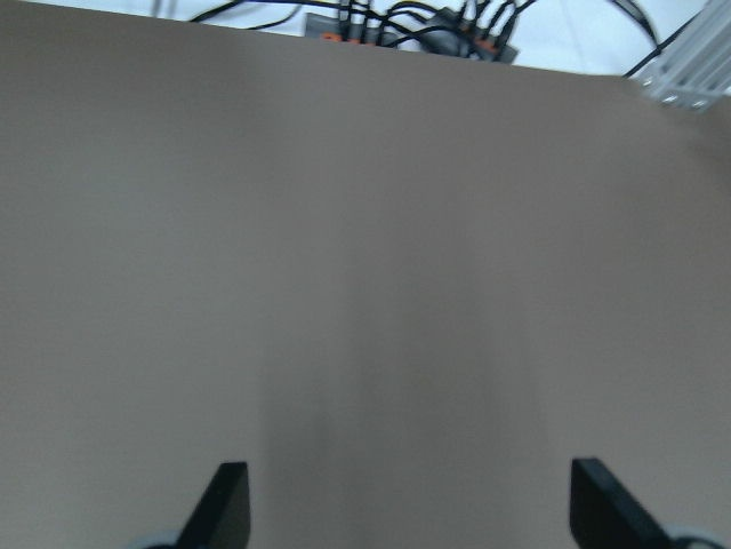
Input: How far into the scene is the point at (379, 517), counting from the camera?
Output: 279 mm
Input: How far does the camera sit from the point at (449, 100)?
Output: 455 mm
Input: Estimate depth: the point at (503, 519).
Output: 304 mm
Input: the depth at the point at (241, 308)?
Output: 306 mm
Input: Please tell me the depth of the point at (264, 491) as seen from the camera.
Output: 263 mm
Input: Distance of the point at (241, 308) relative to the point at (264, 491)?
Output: 100 mm
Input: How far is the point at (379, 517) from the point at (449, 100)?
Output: 335 mm
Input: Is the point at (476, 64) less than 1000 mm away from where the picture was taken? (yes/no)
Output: yes
